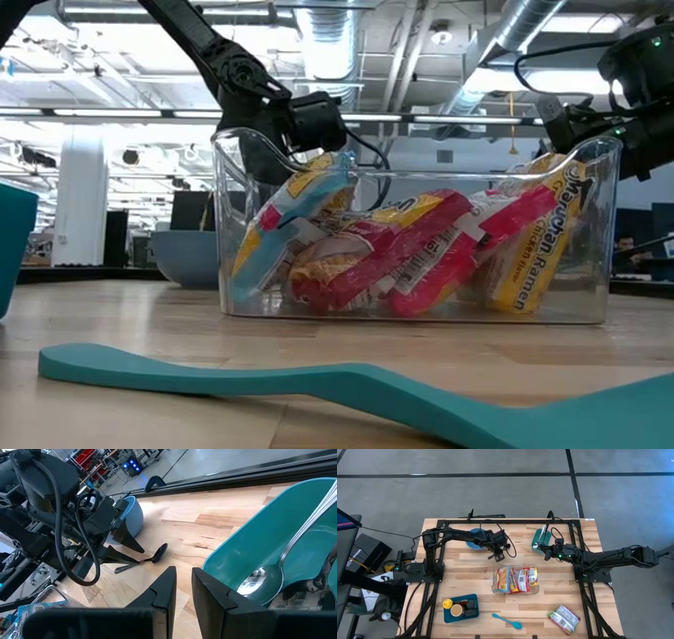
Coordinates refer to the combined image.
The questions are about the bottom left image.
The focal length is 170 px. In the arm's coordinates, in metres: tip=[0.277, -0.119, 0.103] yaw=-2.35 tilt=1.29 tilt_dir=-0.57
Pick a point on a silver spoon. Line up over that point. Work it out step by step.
Silver spoon: pixel (263, 581)
Where the gripper would land: (246, 635)
Offset right in the picture ≈ 0.038 m
Offset up in the picture ≈ 0.034 m
Picture right, in the arm's axes = (cos(yaw), sin(yaw)) = (cos(-2.35), sin(-2.35)) = (-0.703, -0.711)
Picture up, in the arm's axes = (-sin(yaw), cos(yaw)) = (0.711, -0.703)
Move = offset right · picture right + offset up · picture up = 0.038 · (-0.703, -0.711) + 0.034 · (0.711, -0.703) = (-0.003, -0.051) m
Goal = tip + move = (0.277, -0.119) + (-0.003, -0.051) = (0.274, -0.170) m
Distance to move = √((-0.003)² + (-0.051)²) = 0.051 m
Already lined up (within 0.02 m)? 0.051 ≥ 0.02, so no
